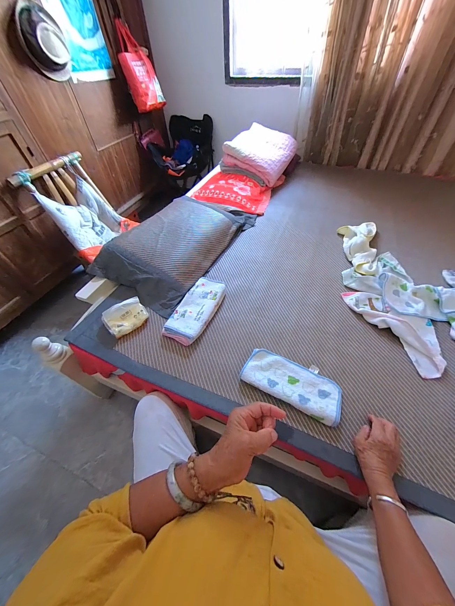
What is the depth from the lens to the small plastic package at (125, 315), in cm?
70.6
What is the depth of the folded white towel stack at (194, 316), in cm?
74.6
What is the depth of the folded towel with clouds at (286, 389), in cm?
58.1
